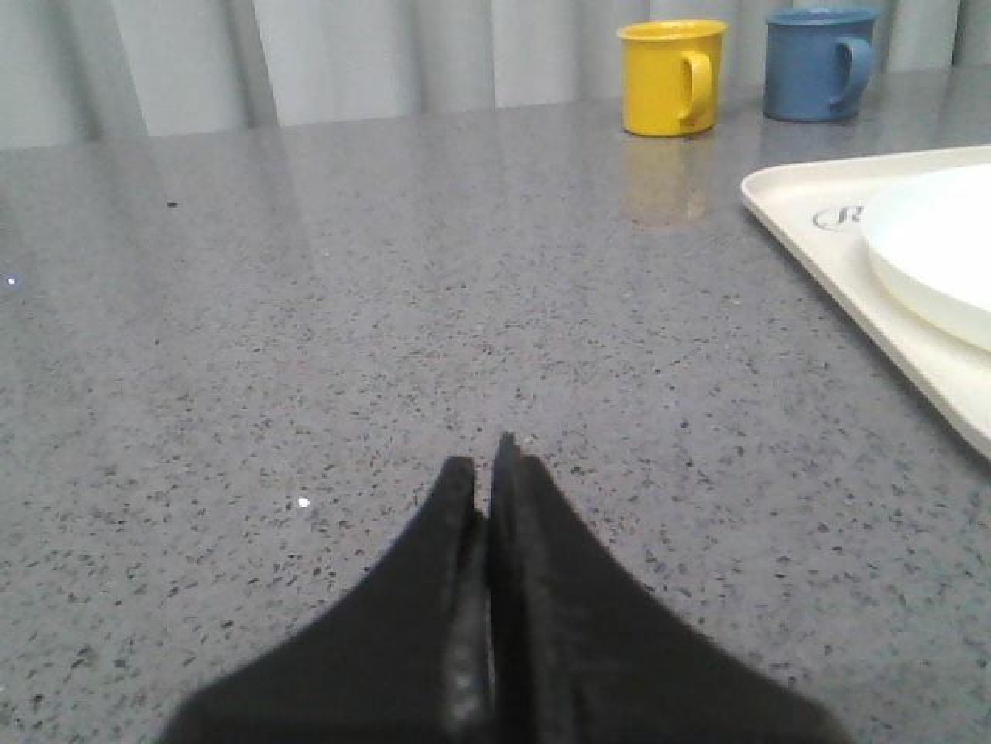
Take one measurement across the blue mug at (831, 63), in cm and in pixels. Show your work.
True span ≈ 7.3 cm
Edge pixels: (767, 62), (873, 64)
Span in the image = √((873 − 767)² + (64 − 62)²) = 106 px
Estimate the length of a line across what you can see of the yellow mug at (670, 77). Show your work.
True span ≈ 6.6 cm
Edge pixels: (624, 79), (717, 76)
Span in the image = √((717 − 624)² + (79 − 76)²) = 93 px
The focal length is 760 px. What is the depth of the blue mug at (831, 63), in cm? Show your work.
Distance from the camera = focal length × true span / span in the image = 760 × 7.3 / 106 = 52.3 cm
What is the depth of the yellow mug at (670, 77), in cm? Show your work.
Distance from the camera = focal length × true span / span in the image = 760 × 6.6 / 93 = 53.9 cm
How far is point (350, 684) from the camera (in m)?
0.06
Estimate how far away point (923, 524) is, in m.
0.20
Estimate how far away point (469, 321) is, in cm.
31.8
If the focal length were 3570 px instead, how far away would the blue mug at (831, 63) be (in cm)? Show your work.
Distance from the camera = focal length × true span / span in the image = 3570 × 7.3 / 106 = 245.9 cm
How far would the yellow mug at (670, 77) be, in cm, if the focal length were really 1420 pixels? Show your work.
Distance from the camera = focal length × true span / span in the image = 1420 × 6.6 / 93 = 100.8 cm
